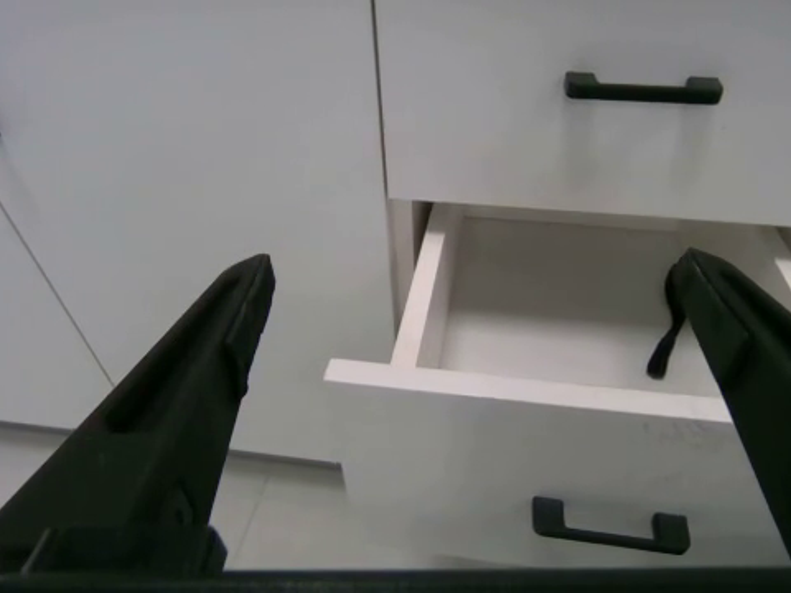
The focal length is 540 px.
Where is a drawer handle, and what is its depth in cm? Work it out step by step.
Location: (702, 89)
Edges: (564, 85), (722, 92)
Size in the image = √((722 − 564)² + (92 − 85)²) = 158 px
Real size ≈ 10.5 cm
Distance = focal length × real size ÷ size in the image = 540 × 10.5 ÷ 158 = 35.9 cm
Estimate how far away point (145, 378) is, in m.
0.091
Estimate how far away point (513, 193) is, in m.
0.435
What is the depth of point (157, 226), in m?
0.495
